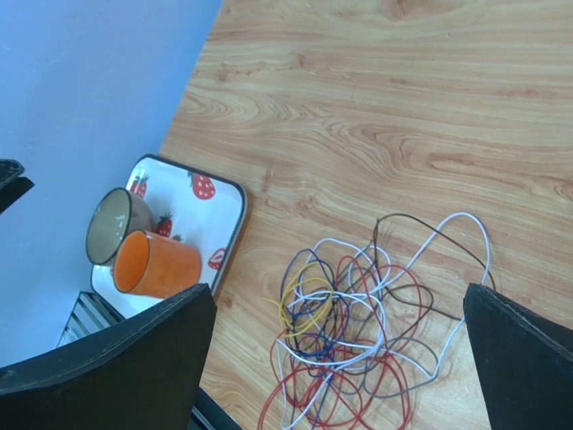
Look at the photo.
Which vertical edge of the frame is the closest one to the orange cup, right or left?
left
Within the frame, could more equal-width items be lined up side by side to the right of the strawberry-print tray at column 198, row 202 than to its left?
yes
